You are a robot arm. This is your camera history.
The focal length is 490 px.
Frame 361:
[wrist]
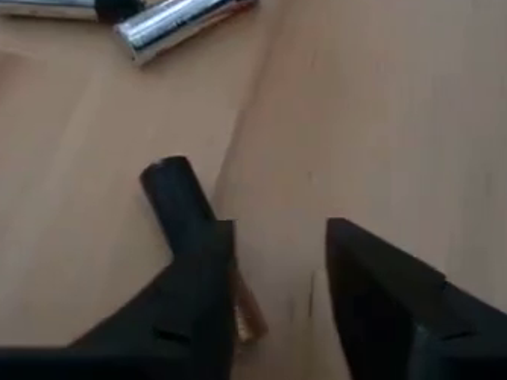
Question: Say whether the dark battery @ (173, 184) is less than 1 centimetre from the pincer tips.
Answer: no

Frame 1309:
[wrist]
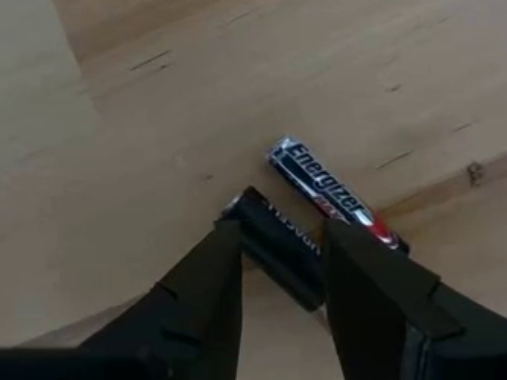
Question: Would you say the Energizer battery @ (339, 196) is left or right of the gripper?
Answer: right

